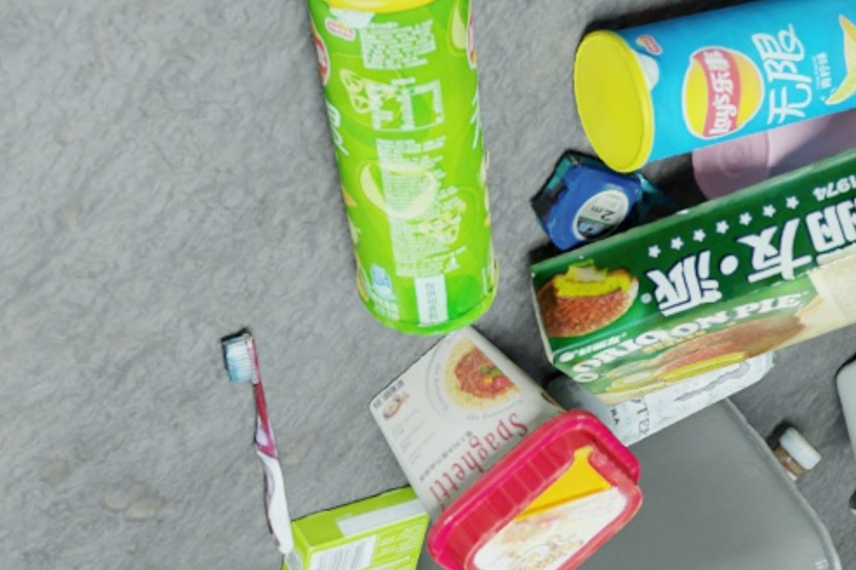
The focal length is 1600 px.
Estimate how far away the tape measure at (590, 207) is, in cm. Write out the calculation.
Edge pixels: (609, 168), (556, 249)
Physical size parallel to the image plane ~ 5.3 cm
Size in the image = sqrt((609 - 556)**2 + (249 - 168)**2) = 97 px
Depth = focal length * physical size / size in the image = 1600 * 5.3 / 97 = 87.4 cm
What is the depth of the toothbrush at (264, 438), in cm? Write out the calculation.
Edge pixels: (235, 332), (284, 556)
Physical size parallel to the image plane ~ 12.4 cm
Size in the image = sqrt((284 - 235)**2 + (556 - 332)**2) = 229 px
Depth = focal length * physical size / size in the image = 1600 * 12.4 / 229 = 86.6 cm
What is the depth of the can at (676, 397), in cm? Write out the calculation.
Edge pixels: (548, 391), (774, 367)
Physical size parallel to the image plane ~ 14.5 cm
Size in the image = sqrt((774 - 548)**2 + (391 - 367)**2) = 227 px
Depth = focal length * physical size / size in the image = 1600 * 14.5 / 227 = 102.2 cm
